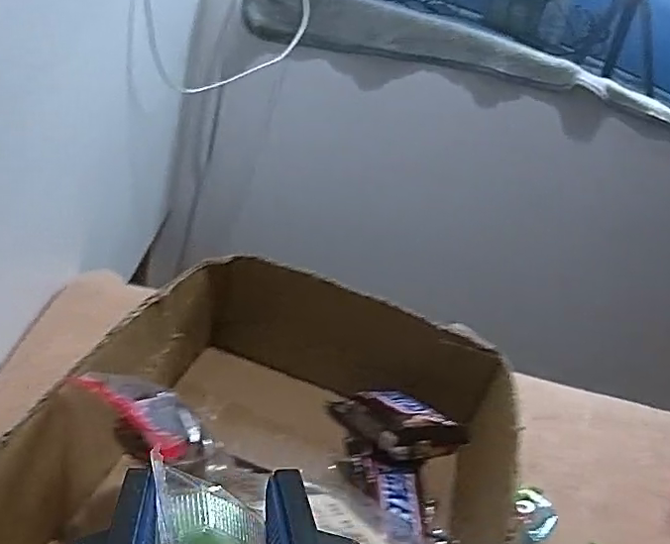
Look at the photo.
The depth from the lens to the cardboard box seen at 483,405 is 0.311 m.
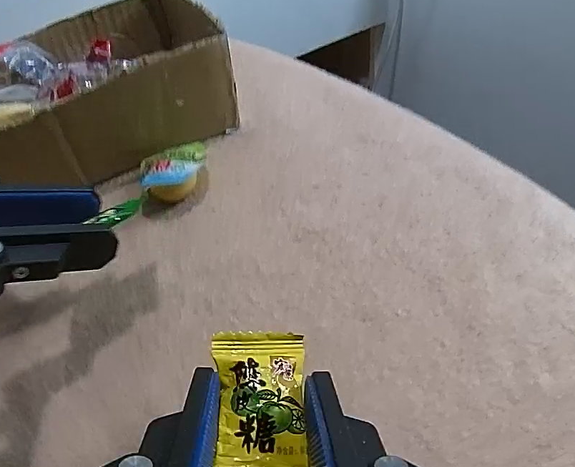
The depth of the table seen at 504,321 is 0.162 m.
